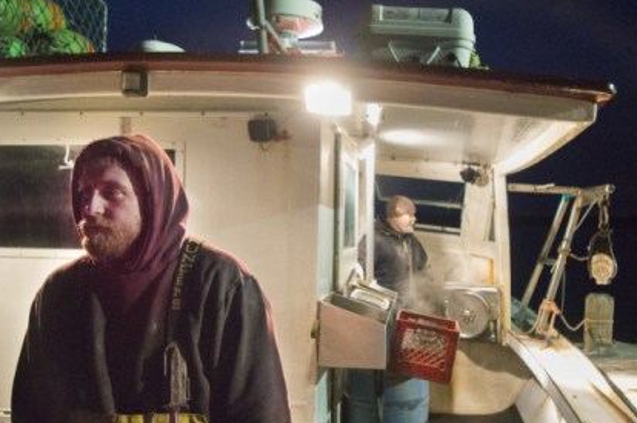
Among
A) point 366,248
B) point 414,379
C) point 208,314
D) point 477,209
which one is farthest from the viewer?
point 477,209

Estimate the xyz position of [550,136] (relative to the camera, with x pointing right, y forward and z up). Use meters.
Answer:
(1.84, 4.18, 0.60)

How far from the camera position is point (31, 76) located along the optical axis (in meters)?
3.86

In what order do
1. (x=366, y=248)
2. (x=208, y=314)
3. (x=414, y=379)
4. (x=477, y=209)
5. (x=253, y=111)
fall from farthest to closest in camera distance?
(x=477, y=209) → (x=366, y=248) → (x=414, y=379) → (x=253, y=111) → (x=208, y=314)

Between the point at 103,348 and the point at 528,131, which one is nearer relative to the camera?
the point at 103,348

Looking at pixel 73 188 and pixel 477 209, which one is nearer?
pixel 73 188

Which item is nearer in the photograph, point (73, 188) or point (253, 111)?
point (73, 188)

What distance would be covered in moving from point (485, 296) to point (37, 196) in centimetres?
554

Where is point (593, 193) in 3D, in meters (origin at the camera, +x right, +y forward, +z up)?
(3.77, 7.16, 0.25)

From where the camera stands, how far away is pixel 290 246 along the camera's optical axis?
14.6ft

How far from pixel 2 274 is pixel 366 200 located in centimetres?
404

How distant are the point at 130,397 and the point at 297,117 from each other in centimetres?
282

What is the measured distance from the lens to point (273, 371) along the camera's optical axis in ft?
6.63

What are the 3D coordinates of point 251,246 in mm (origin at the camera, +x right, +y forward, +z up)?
(-528, 4496, -290)

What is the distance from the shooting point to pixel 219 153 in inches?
178

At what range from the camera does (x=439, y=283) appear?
8977 mm

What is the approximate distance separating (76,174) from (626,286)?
5875cm

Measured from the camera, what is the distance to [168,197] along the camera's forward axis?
212cm

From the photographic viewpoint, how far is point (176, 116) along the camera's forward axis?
4.59 m

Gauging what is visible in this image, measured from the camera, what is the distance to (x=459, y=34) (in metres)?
5.09

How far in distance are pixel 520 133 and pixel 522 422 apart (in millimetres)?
4559

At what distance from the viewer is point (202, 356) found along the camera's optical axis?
2011mm

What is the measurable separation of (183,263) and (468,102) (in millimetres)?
2247
